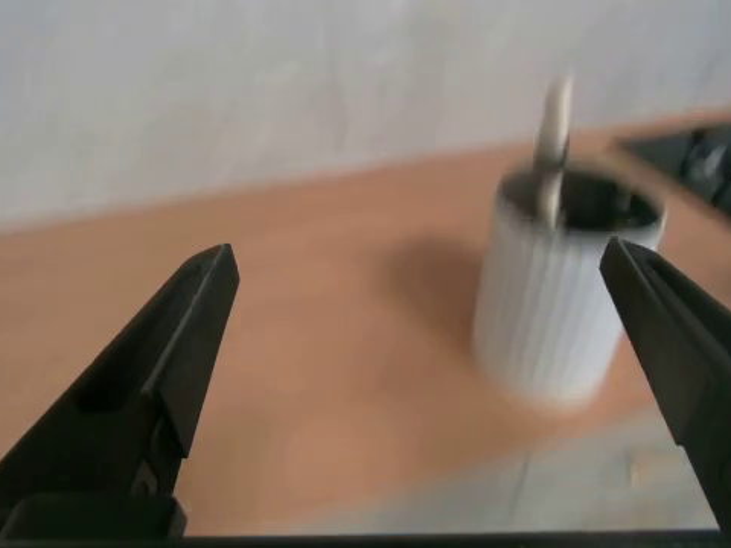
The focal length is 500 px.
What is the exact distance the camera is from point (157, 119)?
74.6cm

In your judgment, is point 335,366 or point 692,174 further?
point 692,174

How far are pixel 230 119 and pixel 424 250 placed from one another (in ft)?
1.216

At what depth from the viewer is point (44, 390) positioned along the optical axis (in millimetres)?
514

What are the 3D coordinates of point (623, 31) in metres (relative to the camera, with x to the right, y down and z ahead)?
(0.462, -0.436, 0.858)

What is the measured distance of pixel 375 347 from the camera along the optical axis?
545 mm

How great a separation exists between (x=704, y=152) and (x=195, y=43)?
0.876 metres

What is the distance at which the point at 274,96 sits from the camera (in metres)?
0.770

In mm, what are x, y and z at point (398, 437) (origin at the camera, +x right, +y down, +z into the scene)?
(31, 155, 461)

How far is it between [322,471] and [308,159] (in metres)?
0.564

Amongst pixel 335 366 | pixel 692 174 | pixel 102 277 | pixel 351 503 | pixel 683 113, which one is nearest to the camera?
pixel 351 503

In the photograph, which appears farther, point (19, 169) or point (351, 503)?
point (19, 169)

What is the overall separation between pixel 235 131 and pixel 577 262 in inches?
23.89

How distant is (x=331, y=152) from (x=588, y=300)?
0.588 metres

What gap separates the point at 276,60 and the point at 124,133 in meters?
0.252

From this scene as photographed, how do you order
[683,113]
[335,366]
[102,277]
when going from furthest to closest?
1. [683,113]
2. [102,277]
3. [335,366]

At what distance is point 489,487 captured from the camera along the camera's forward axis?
43.0cm

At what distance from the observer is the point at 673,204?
28.90 inches

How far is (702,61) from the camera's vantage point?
3.125ft

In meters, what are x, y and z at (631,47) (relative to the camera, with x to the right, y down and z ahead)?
(0.490, -0.418, 0.883)

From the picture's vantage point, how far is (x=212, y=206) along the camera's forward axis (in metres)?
0.770

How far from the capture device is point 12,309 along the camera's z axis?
60.6 cm
